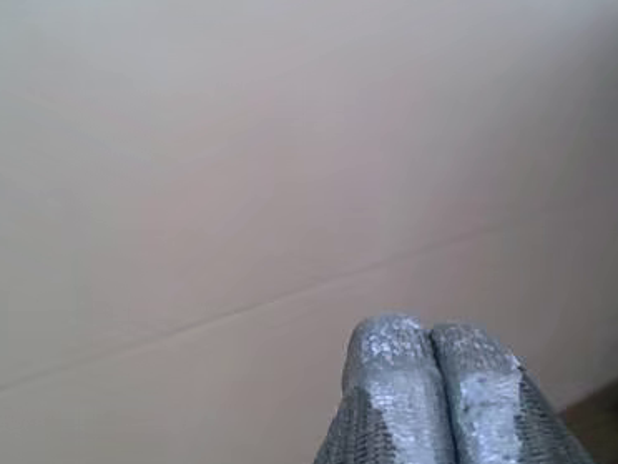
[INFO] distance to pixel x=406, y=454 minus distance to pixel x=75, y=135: -34 cm
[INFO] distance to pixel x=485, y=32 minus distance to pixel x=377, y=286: -11 cm
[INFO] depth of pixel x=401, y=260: 59 cm
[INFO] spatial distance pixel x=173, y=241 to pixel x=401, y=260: 21 cm
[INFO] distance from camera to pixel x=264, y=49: 42 cm
